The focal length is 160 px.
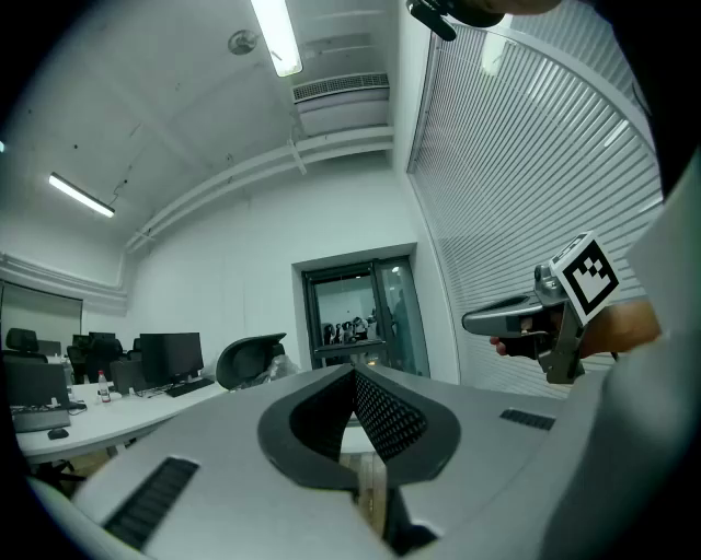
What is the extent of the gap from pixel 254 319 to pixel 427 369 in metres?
1.786

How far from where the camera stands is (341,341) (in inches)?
66.03

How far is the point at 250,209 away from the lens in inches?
68.13

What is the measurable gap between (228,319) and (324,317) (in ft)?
3.351

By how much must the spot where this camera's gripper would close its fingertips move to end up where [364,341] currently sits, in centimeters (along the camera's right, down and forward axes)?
(12.5, 56.7, 149.2)

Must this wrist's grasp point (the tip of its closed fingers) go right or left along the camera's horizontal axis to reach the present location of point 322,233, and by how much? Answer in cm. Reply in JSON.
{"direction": "left", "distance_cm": 27.9}

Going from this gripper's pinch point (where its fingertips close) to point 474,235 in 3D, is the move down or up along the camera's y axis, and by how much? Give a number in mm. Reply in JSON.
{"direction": "up", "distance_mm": 283}

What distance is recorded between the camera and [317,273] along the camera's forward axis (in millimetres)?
1728

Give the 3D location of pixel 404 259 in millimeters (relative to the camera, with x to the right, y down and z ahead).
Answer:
(583, -225, 1735)

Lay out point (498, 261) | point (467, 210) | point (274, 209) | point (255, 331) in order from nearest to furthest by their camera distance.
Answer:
point (498, 261) < point (467, 210) < point (255, 331) < point (274, 209)

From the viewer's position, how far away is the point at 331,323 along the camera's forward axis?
1.734m

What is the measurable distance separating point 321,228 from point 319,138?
865 mm

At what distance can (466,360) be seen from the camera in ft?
2.912

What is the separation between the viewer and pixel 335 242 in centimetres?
149.6

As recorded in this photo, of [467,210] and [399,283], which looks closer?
[467,210]

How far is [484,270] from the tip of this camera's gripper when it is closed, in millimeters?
881

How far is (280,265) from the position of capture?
4.942ft

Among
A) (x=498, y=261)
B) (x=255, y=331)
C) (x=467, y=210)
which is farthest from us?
(x=255, y=331)

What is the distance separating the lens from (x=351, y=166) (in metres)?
1.707

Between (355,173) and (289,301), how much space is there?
1543 millimetres

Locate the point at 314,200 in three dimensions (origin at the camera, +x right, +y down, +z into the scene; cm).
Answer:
(-38.3, -85.2, 163.8)

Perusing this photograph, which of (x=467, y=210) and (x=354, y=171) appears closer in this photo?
(x=467, y=210)

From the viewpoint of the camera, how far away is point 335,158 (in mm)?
1769

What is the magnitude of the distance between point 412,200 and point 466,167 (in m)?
0.702

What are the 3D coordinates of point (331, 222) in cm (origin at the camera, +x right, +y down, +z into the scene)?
(-19.0, -56.4, 154.9)

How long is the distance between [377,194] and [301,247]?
0.939 metres

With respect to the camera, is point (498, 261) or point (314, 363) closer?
point (498, 261)
